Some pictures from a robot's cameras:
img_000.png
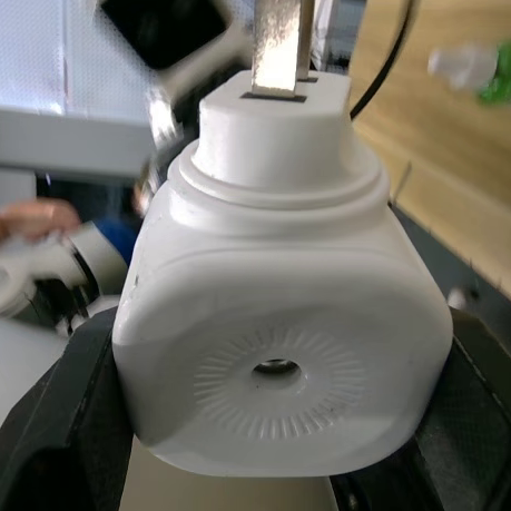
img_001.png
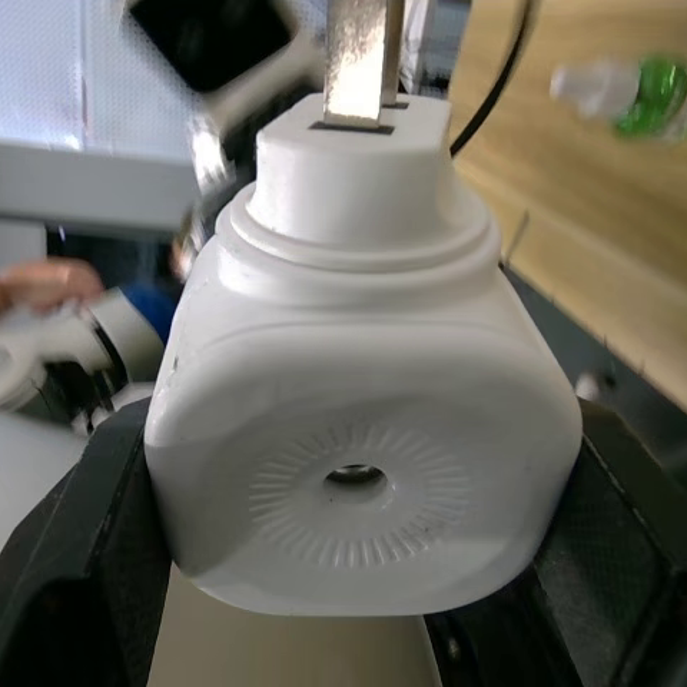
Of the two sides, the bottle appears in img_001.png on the right.
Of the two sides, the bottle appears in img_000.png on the right.
